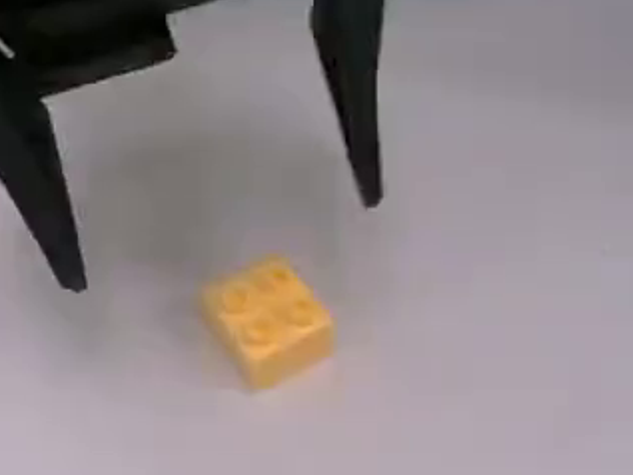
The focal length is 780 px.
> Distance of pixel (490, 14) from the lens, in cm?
Roughly 42.5 cm
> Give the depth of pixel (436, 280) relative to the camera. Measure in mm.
Roughly 303 mm
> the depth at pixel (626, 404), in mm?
Roughly 265 mm
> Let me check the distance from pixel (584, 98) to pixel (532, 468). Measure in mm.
Roughly 196 mm
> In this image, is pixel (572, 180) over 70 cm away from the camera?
Nope
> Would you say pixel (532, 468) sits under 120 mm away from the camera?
Nope
